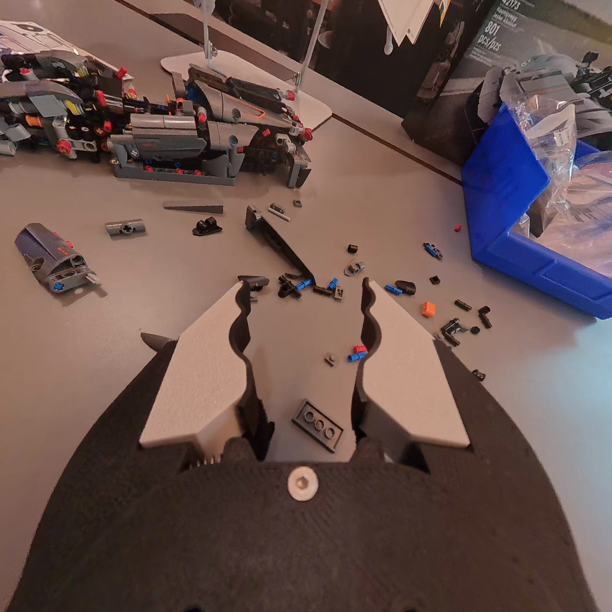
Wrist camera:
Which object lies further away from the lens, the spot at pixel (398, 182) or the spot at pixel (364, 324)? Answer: The spot at pixel (398, 182).
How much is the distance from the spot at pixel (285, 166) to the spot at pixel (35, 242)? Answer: 24.5 cm.
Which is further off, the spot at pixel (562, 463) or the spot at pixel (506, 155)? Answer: The spot at pixel (506, 155).
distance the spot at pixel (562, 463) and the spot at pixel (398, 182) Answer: 35.4 cm.
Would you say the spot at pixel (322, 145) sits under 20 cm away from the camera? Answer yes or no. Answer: No.
